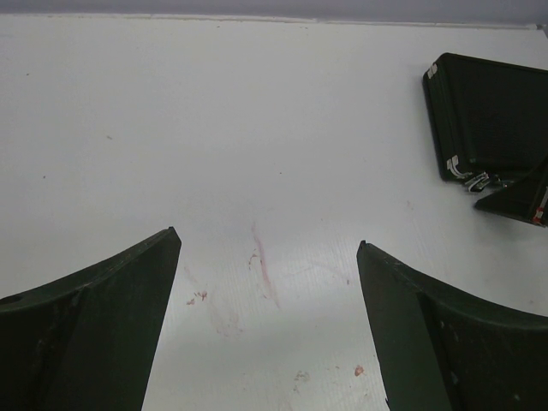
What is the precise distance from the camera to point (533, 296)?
0.495 m

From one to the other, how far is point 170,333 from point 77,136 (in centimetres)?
27.2

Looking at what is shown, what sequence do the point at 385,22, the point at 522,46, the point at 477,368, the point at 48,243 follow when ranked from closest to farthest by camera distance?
the point at 477,368 < the point at 48,243 < the point at 385,22 < the point at 522,46

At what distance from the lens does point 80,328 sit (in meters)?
0.077

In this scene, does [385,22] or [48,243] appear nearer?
[48,243]

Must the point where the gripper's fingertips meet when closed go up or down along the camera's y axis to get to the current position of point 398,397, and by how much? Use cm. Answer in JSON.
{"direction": "down", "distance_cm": 4.0}

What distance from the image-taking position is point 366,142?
1.698ft

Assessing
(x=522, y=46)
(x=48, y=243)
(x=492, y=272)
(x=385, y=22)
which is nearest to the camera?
(x=48, y=243)

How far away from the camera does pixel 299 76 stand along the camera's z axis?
1.739ft

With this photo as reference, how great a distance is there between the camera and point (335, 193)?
47.7 centimetres

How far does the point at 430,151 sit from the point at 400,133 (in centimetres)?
5.8

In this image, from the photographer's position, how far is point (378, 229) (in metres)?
0.473

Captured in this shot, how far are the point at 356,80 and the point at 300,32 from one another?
0.125 m

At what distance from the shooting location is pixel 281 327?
401 millimetres

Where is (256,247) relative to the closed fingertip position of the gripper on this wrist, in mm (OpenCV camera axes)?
(-19, 29, 277)

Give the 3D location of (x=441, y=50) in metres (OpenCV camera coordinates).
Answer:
(0.311, -0.299, 0.625)

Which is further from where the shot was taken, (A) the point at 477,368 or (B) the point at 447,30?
(B) the point at 447,30

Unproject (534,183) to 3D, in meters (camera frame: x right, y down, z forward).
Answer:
(0.351, -0.035, 0.450)

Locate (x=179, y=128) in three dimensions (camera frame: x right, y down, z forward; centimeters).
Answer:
(-13.2, -11.1, 45.6)

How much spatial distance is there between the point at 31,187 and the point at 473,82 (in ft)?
2.091

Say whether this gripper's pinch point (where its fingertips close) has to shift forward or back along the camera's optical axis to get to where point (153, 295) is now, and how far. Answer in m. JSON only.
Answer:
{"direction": "back", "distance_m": 0.025}

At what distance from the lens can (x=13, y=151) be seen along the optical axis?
399 millimetres

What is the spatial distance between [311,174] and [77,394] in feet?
1.387

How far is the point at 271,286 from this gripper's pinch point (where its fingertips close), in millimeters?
276

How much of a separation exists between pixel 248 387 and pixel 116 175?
0.298m

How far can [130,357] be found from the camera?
0.104 m

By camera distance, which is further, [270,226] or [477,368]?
[270,226]
